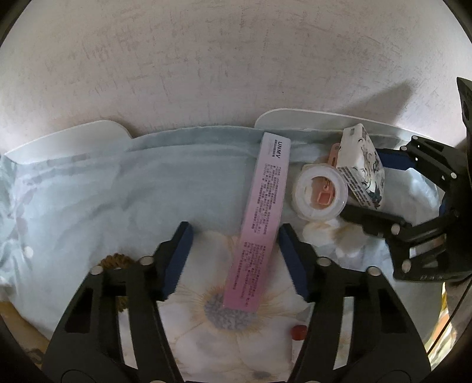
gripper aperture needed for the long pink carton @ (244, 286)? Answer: 2.5 centimetres.
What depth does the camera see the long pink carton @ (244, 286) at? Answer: 11.0 centimetres.
